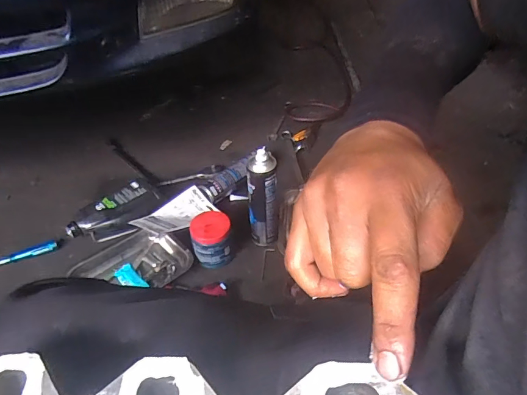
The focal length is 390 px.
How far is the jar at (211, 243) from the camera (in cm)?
90.0
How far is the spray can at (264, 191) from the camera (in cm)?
88.4
